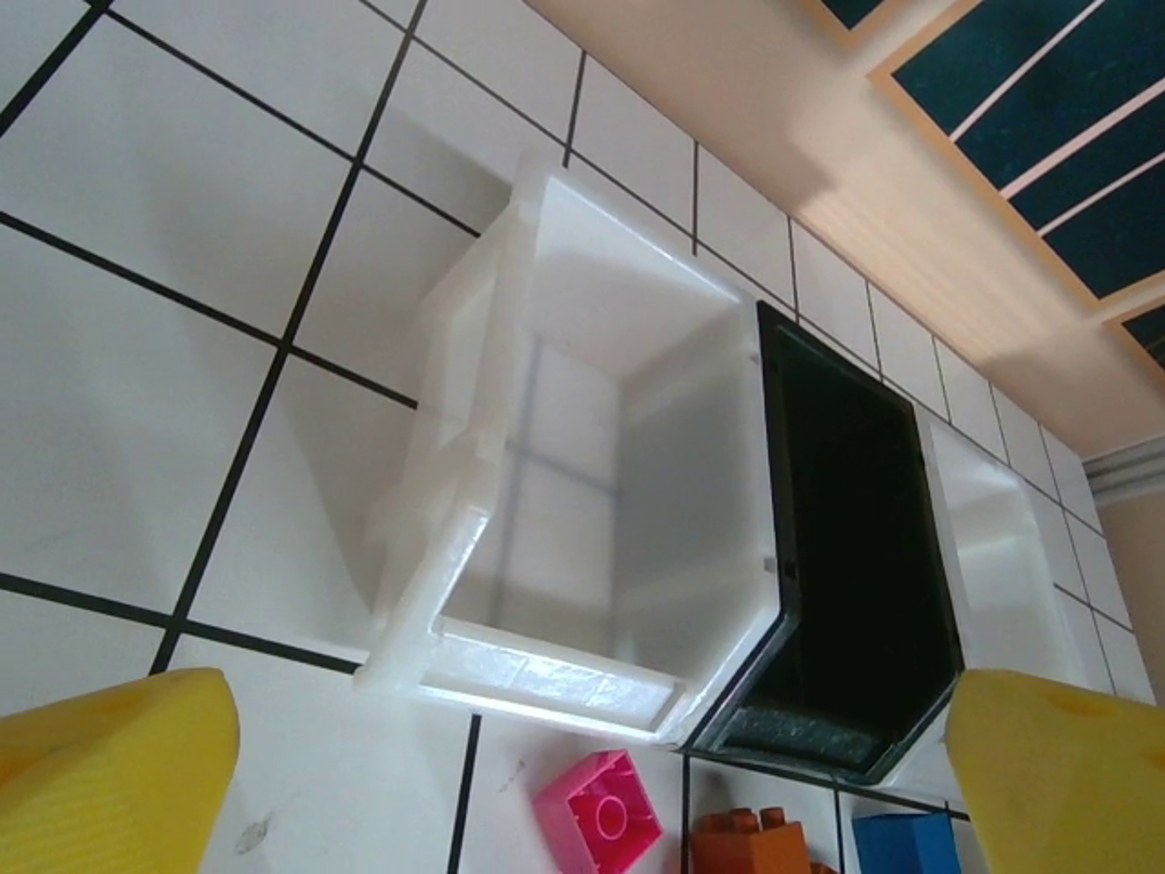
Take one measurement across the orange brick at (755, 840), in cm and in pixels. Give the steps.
Real size ~ 4.4 cm
Endpoints: (688, 840), (805, 840)
Apparent size = 805 - 688 = 117 px
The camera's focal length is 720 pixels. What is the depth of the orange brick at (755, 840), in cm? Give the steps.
Distance from the camera = focal length * real size / apparent size = 720 * 4.4 / 117 = 27.1 cm
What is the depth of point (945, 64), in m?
0.454
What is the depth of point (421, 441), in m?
0.258
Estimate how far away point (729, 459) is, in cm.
27.5
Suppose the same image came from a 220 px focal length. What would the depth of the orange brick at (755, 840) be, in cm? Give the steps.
Distance from the camera = focal length * real size / apparent size = 220 * 4.4 / 117 = 8.3 cm
